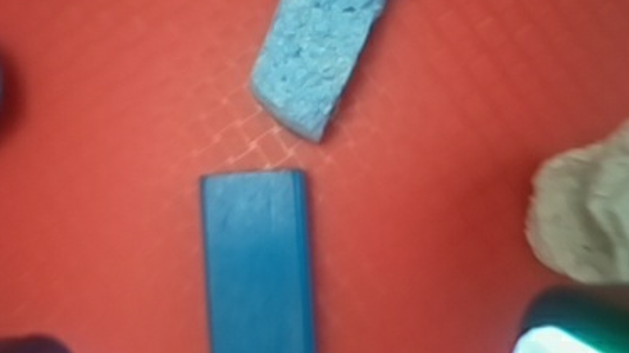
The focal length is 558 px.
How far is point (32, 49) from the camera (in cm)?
18.3
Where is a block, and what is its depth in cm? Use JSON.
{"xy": [259, 279], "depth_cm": 16.0}
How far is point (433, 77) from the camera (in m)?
0.169
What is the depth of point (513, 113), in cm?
16.7
